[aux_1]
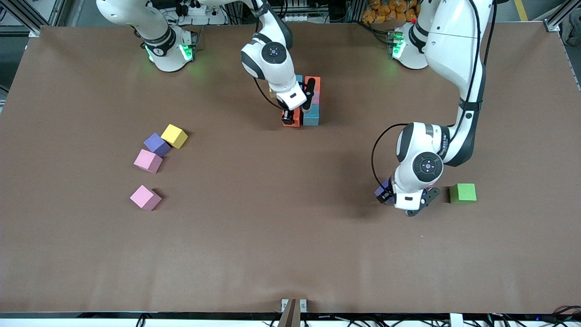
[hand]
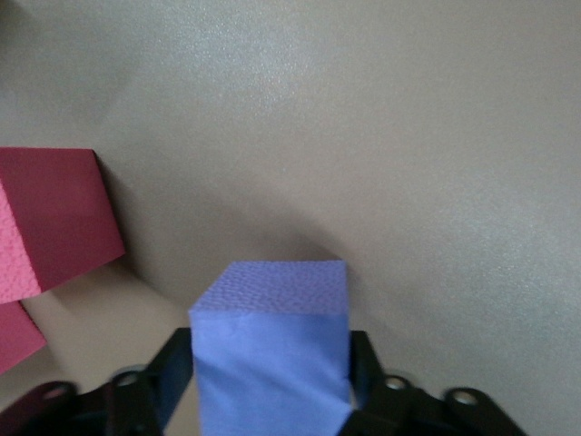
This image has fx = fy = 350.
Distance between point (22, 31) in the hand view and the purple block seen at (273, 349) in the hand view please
0.201 metres
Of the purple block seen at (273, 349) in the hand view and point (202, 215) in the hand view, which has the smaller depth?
The purple block seen at (273, 349) in the hand view
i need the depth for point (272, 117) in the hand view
0.171 metres
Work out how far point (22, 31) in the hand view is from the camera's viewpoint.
0.178 metres
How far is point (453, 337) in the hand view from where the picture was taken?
0.180 metres
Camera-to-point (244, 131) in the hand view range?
0.174 metres
